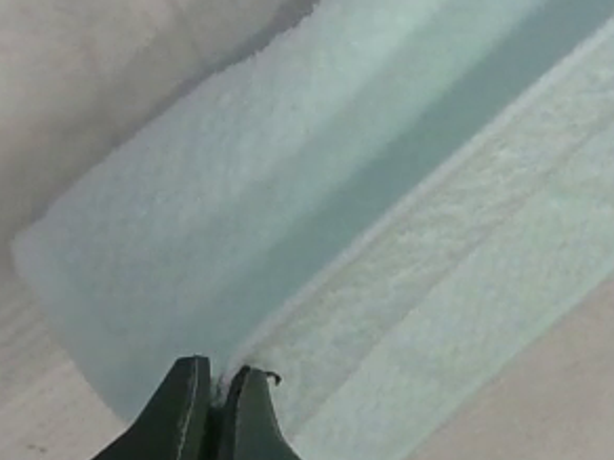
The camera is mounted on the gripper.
- Measure the towel @ (482, 133) to the surface at (459, 135), straight line.
- 0.6 cm
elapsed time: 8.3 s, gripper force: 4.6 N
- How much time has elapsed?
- 8.3 s
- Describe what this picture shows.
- A dark gripper is at the edge of a folded pale blue-green towel lying on a beige surface.
- Estimate the real-world distance between the surface at (451, 356) and the surface at (272, 156).
- 7.9 cm
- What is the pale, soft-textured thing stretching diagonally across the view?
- It looks like a folded towel or cloth.
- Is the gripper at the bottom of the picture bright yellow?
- No, the gripper is dark, close to black.
- Say whether the towel @ (482, 133) is located less than 10 cm from the camera that shot this. (Y/N)
- N
- Estimate the distance from the camera to the surface at (459, 135).
- 20.3 cm
